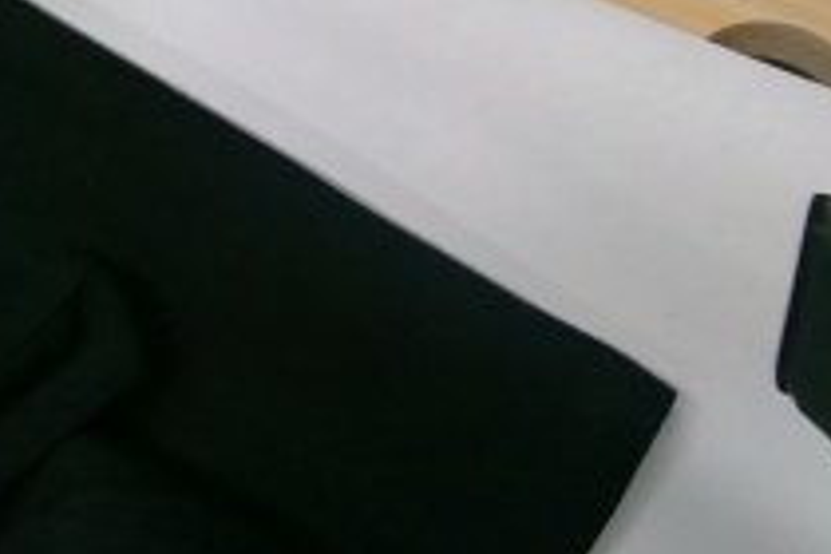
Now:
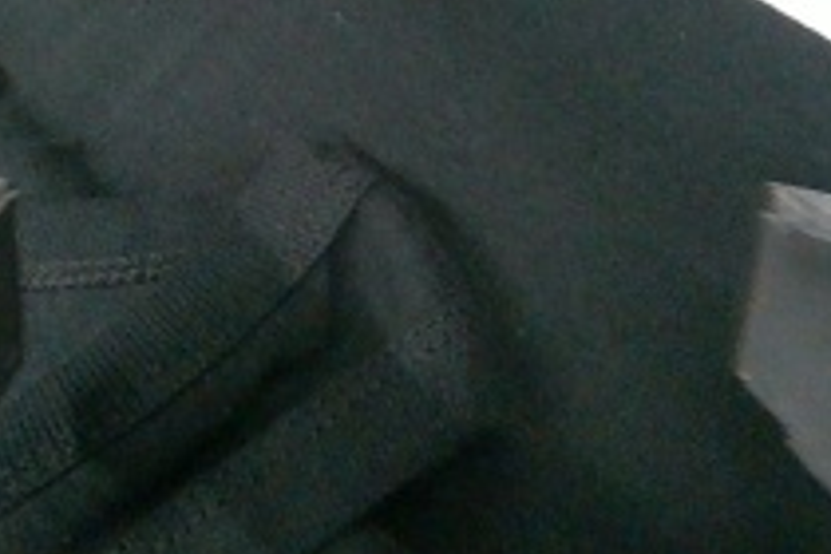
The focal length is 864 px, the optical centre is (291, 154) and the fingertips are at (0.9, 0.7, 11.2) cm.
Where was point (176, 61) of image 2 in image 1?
out of view
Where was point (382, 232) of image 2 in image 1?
[99, 288]
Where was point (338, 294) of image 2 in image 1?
[74, 322]
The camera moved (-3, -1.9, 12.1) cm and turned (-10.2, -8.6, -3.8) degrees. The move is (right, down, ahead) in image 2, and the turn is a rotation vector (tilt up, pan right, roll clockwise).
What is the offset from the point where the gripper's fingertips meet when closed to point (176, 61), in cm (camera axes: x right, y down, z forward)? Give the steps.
Same point in image 1: out of view, so can't triangulate
Estimated depth ≈ 15.8 cm
Right of the camera = (x - centre x) * depth / focal length = (176 - 291) * 15.8 / 864 = -2.1 cm
Down from the camera = (y - centre y) * depth / focal length = (61 - 154) * 15.8 / 864 = -1.7 cm
Offset = (right, down, depth) - fingertips = (-2.1, -1.7, 15.8) - (0.9, 0.7, 11.2) = (-3.0, -2.4, 4.6) cm
Between the fingers? no
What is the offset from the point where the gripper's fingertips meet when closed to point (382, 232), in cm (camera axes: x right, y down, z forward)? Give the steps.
Same point in image 1: (99, 288)
Lens distortion: small
Without the rotation = (99, 288) rotated by (10.2, 8.6, 3.8) degrees = (230, 123)
Shift in x = 230 - 382 = -152 px
Pixels from centre = 230 - 291 = -61 px
Depth = (focal length * move right - pixels from centre * move ahead) / shift = (864 * (-3) - (-61) * 12.1) / (-152) = (-2592 - (-738.1)) / (-152) = -1853.9 / (-152) = 12.2 cm
Right of the camera = (x - centre x) * depth / focal length = (382 - 291) * 12.2 / 864 = 1.3 cm
Down from the camera = (y - centre y) * depth / focal length = (232 - 154) * 12.2 / 864 = 1.1 cm
Offset = (right, down, depth) - fingertips = (1.3, 1.1, 12.2) - (0.9, 0.7, 11.2) = (0.4, 0.4, 1.0) cm
Between the fingers? maybe
